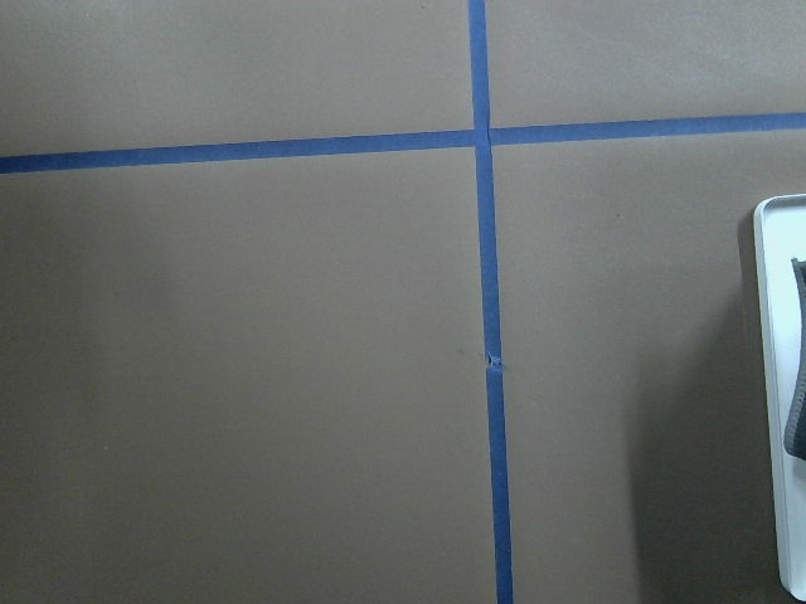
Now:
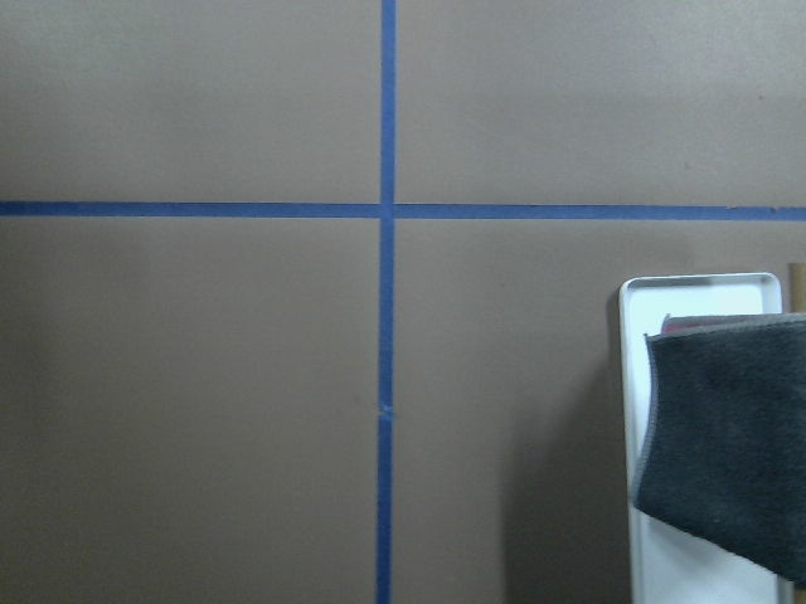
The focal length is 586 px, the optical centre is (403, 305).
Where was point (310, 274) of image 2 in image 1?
[400, 216]
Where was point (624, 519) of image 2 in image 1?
[765, 468]
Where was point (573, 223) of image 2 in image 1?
[697, 138]
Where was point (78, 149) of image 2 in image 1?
[131, 89]
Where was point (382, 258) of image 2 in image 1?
[480, 192]
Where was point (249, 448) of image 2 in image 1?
[347, 411]
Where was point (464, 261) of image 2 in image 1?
[573, 189]
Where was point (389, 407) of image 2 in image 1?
[498, 358]
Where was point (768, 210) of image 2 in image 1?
out of view
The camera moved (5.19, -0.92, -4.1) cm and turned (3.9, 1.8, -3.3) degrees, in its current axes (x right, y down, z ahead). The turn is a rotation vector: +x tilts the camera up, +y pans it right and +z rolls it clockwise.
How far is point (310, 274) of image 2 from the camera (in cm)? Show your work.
In image 1: (400, 216)
Lens distortion: small
Without the rotation = (400, 216) rotated by (-3.9, -1.8, 3.3) degrees = (386, 256)
Disparity in x = 386 - 310 = 76 px
Pixels from centre = 386 - 403 = -17 px
Depth = (focal length · move right - pixels from centre · move ahead) / disparity = (586 · 5.19 - (-17) · (-4.1)) / 76 = (3041.34 - 69.7) / 76 = 2971.64 / 76 = 39.1 cm
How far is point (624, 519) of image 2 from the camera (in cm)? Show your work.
In image 1: (765, 468)
Lens distortion: small
Without the rotation = (765, 468) rotated by (-3.9, -1.8, 3.3) degrees = (737, 529)
Disparity in x = 737 - 624 = 113 px
Pixels from centre = 737 - 403 = 334 px
Depth = (focal length · move right - pixels from centre · move ahead) / disparity = (586 · 5.19 - 334 · (-4.1)) / 113 = (3041.34 - (-1369.4)) / 113 = 4410.74 / 113 = 39.0 cm
